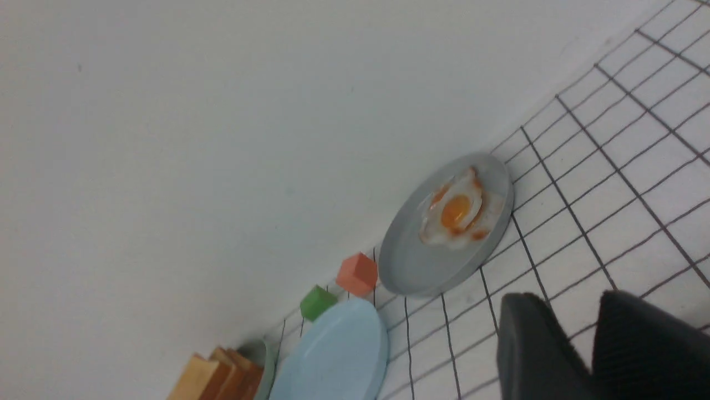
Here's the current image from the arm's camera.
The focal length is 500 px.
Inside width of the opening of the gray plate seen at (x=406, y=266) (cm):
17.0cm
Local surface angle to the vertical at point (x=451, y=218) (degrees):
75 deg
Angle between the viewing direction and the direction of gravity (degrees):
70 deg
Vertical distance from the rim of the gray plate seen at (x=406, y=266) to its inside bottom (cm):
1.9cm
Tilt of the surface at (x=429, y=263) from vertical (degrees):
90 deg
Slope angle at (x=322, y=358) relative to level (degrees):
8 deg
